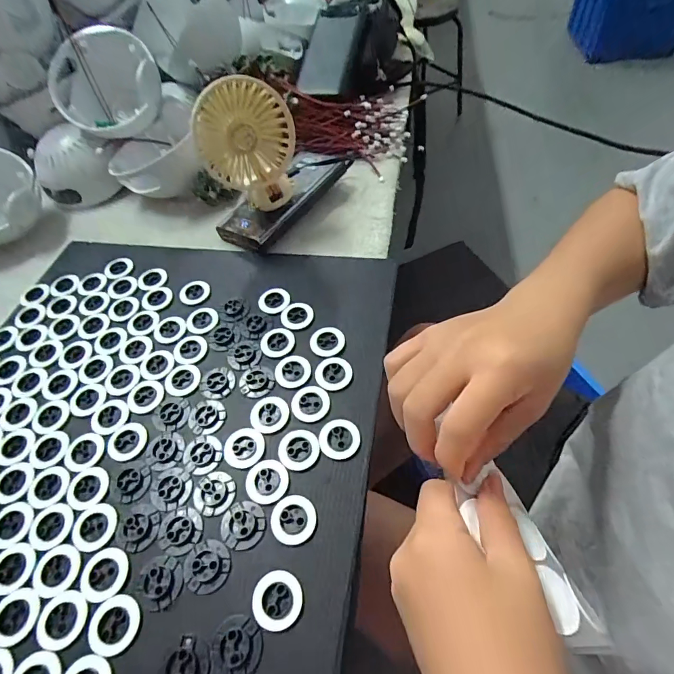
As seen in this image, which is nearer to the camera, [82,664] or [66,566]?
[82,664]

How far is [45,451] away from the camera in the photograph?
295 mm

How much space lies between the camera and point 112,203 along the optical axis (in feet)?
1.51

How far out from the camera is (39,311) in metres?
0.38

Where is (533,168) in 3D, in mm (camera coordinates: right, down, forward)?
(654, -559, 1340)

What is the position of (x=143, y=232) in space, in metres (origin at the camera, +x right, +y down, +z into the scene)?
(-0.212, -0.114, 0.443)

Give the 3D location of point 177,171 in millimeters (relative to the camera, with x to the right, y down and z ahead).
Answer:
(-171, -177, 432)

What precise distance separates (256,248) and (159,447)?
209mm

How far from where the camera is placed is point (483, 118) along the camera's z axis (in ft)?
3.50

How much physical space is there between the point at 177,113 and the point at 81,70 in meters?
0.12

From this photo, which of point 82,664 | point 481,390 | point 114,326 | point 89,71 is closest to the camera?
point 481,390

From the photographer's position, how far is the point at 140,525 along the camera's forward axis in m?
0.26

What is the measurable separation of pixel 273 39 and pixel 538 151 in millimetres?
1011

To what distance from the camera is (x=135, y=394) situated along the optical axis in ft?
1.04

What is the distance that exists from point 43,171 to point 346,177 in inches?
13.98

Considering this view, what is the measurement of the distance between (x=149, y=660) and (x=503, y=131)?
1.33m

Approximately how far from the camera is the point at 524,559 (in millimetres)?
180

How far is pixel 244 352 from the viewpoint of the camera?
0.33 m

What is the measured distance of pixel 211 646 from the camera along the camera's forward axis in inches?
8.56

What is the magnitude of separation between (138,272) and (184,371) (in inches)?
5.46

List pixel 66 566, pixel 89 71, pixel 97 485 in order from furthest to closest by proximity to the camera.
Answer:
pixel 89 71, pixel 97 485, pixel 66 566

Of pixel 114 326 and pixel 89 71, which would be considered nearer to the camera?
pixel 114 326

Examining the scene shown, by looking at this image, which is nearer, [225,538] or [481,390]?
[481,390]
